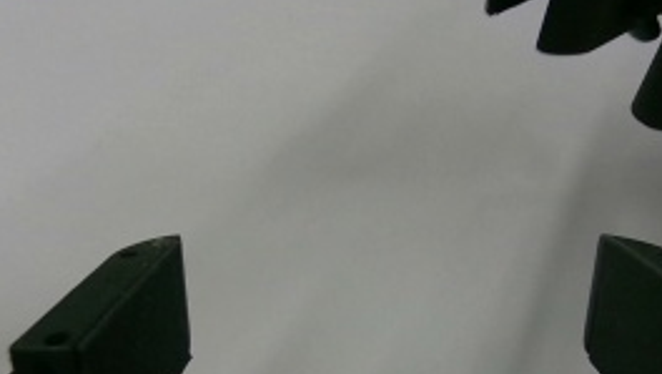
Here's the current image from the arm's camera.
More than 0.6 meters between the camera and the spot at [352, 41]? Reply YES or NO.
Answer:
NO
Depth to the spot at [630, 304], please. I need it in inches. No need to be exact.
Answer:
3 inches
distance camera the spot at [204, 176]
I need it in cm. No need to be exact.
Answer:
28 centimeters
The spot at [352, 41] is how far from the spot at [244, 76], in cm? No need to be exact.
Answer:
9 centimeters
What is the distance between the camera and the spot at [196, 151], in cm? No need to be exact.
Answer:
29 centimeters
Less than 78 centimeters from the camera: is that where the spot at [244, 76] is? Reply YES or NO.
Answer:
YES
